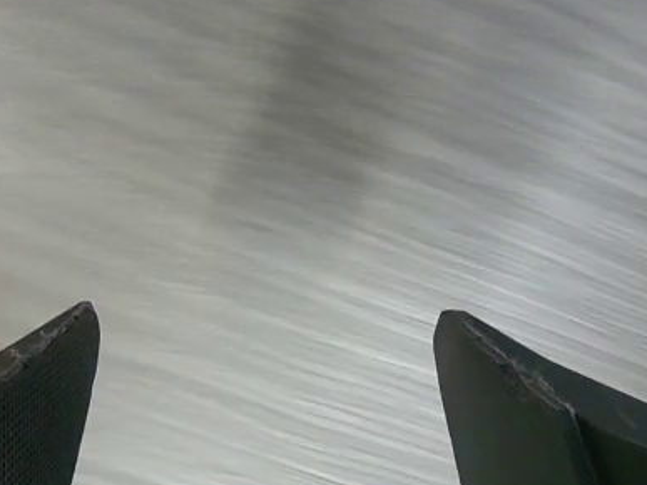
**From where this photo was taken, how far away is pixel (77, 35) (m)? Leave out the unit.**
0.176

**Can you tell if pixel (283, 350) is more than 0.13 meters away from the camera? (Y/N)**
Y

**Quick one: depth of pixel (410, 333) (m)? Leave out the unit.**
0.208

